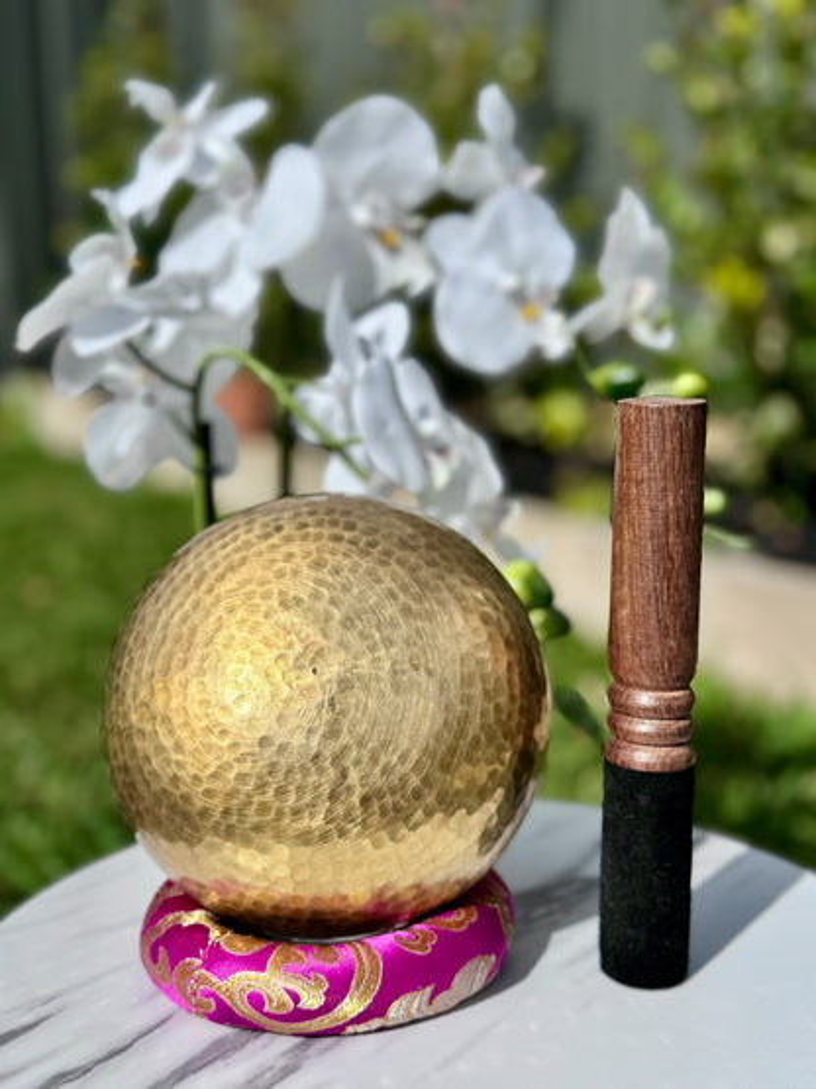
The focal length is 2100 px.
Q1. The mallet less wide than 1 cm? Return a boolean.
A1. false

Q2. Is the gold singing bowl at 326,717's width bigger than 7.3 cm? Return a boolean.
A2. true

Q3. Next: overall length of the mallet. [centimeters] Roughly is fine. Tell me briefly.
A3. Along its longest axis, the mallet measures 19 cm.

